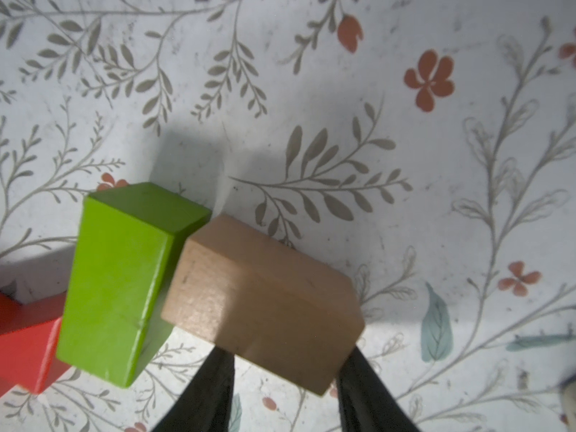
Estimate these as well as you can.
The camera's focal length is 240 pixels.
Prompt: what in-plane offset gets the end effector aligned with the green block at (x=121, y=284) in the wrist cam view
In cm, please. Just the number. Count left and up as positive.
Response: [5.4, 3.4]

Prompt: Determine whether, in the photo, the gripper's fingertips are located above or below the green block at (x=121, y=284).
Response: below

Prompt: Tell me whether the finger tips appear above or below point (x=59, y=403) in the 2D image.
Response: above

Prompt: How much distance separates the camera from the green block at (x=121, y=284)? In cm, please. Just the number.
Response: 7.7

